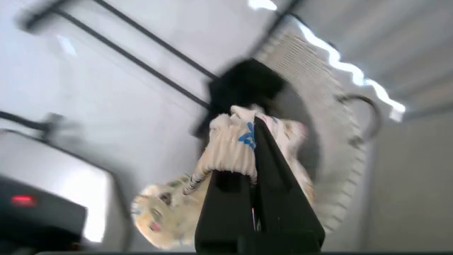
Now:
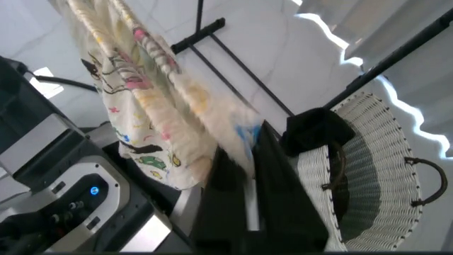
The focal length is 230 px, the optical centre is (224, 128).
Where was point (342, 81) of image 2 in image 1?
[258, 28]
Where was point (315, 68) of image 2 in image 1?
[227, 18]
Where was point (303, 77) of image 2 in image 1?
[216, 30]
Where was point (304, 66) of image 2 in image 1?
[214, 18]
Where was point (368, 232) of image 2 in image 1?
[315, 183]
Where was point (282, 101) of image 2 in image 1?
[199, 62]
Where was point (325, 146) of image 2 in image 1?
[257, 106]
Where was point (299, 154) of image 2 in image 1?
hidden
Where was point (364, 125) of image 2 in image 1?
[290, 71]
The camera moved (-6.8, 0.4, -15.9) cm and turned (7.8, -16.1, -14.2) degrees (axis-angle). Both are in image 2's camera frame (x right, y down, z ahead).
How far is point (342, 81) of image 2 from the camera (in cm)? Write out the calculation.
Same point in image 1: (258, 28)
Lens distortion: small
Corrected for the turn = (258, 28) rotated by (-7.8, 16.1, 14.2) degrees = (347, 75)
Disparity in y = 75 - 81 = -6 px, too small to triangulate
Depth ≈ 132.3 cm
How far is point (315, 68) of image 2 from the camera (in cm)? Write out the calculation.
Same point in image 1: (227, 18)
Lens distortion: small
Corrected for the turn = (227, 18) rotated by (-7.8, 16.1, 14.2) degrees = (315, 61)
Disparity in y = 61 - 68 = -7 px, too small to triangulate
Depth ≈ 131.8 cm
